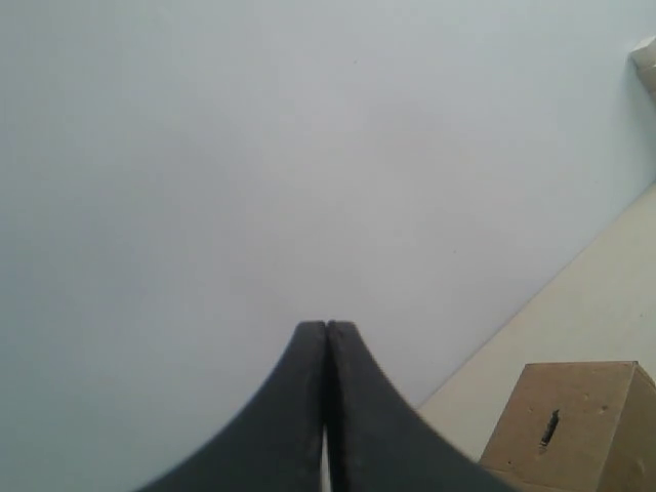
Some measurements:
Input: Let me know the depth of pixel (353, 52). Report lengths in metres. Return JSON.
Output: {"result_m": 0.788}
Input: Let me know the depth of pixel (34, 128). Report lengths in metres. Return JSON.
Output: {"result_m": 0.674}
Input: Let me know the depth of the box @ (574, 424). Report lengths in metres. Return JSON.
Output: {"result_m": 0.496}
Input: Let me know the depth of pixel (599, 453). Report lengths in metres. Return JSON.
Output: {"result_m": 0.452}
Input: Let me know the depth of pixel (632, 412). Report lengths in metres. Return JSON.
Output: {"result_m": 0.479}
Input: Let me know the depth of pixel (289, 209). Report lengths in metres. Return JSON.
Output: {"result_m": 0.781}
